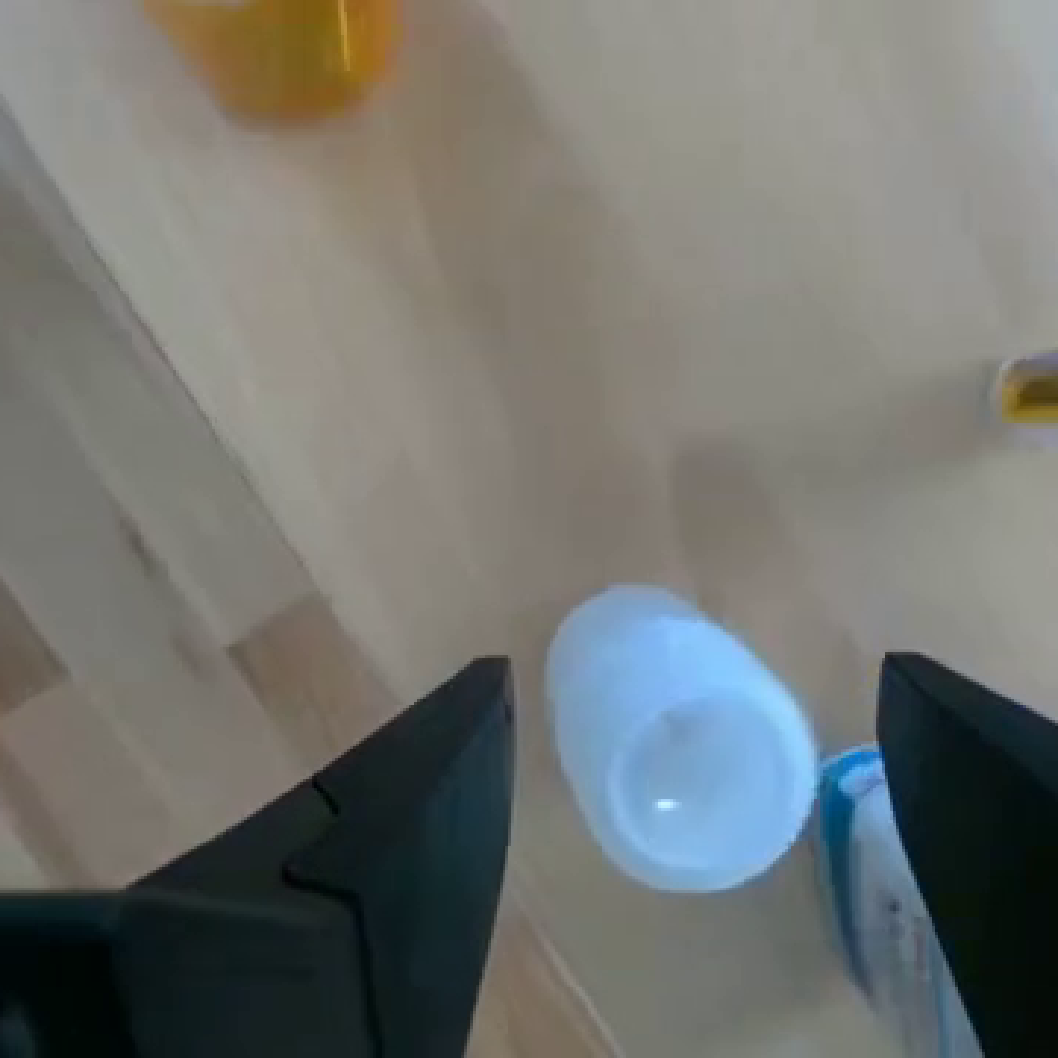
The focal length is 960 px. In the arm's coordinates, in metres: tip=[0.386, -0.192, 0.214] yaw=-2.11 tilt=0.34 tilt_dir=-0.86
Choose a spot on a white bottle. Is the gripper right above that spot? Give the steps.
White bottle: at (674, 733)
Where the gripper would land: (698, 677)
Offset right in the picture ≈ -0.003 m
Offset up in the picture ≈ -0.007 m
Picture right, in the arm's axes = (cos(yaw), sin(yaw)) = (cos(-2.11), sin(-2.11)) = (-0.513, -0.858)
Picture up, in the arm's axes = (-sin(yaw), cos(yaw)) = (0.858, -0.513)
Move = offset right × picture right + offset up × picture up = -0.003 × (-0.513, -0.858) + (-0.007) × (0.858, -0.513) = (-0.004, 0.006) m
New position = tip + move = (0.386, -0.192) + (-0.004, 0.006) = (0.382, -0.186) m
Distance to move = √((-0.004)² + 0.006²) = 0.007 m
Lined up (within 0.02 m)? 0.007 < 0.02, so yes
